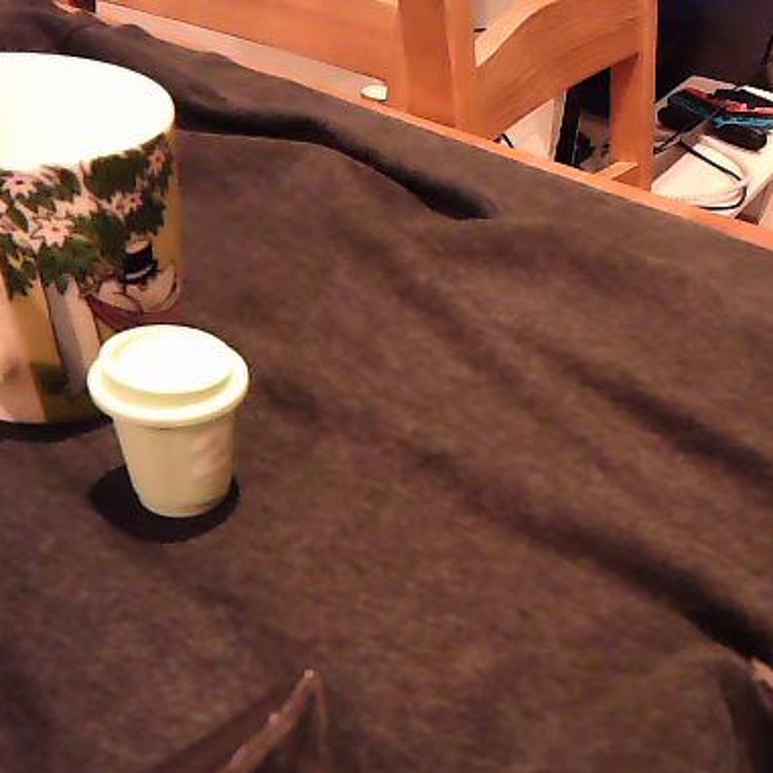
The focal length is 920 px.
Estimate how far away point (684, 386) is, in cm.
31.7
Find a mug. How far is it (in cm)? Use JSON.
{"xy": [19, 181], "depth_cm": 22.1}
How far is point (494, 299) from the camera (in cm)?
35.1
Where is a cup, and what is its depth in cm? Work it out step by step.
Pixel: (171, 384)
Edge pixels: (146, 506), (178, 325)
Size in the image = sqrt((178 - 146)^2 + (506 - 325)^2) = 184 px
Physical size ≈ 4.8 cm
Depth = focal length * physical size / size in the image = 920 * 4.8 / 184 = 24.0 cm
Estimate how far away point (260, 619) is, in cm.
22.1
